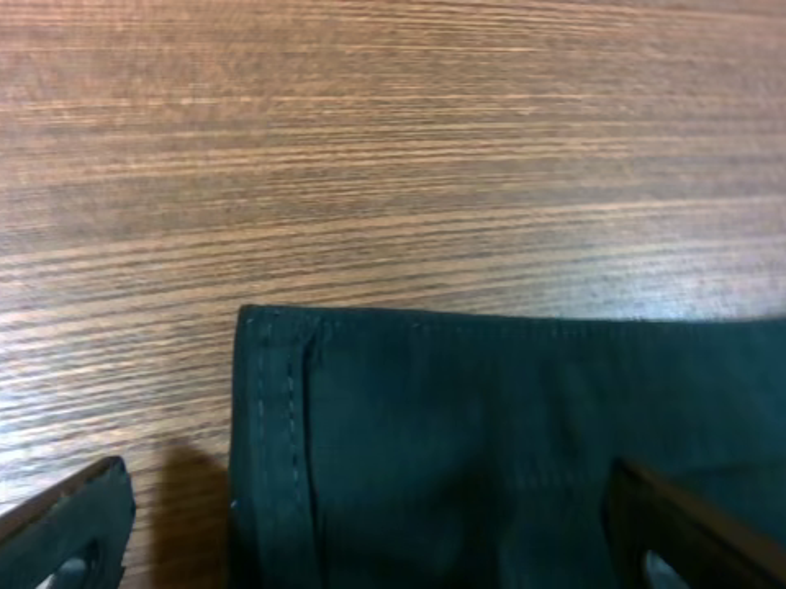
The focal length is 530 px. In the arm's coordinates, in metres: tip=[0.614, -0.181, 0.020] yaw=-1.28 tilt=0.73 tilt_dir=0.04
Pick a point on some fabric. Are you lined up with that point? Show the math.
Fabric: pixel (434, 427)
Spot straight below the gripper: (344, 472)
Error right in the image ≈ 0.022 m
Error up in the image ≈ 0.009 m
Image right, in the arm's axes = (cos(yaw), sin(yaw)) = (cos(-1.28), sin(-1.28)) = (0.287, -0.958)
Image up, in the arm's axes = (-sin(yaw), cos(yaw)) = (0.958, 0.287)
Move = error right × image right + error up × image up = 0.022 × (0.287, -0.958) + 0.009 × (0.958, 0.287) = (0.015, -0.018) m
New position = tip + move = (0.614, -0.181) + (0.015, -0.018) = (0.629, -0.199) m
Distance to move = √(0.015² + (-0.018)²) = 0.023 m
Lined up (within 0.02 m)? 0.023 ≥ 0.02, so no
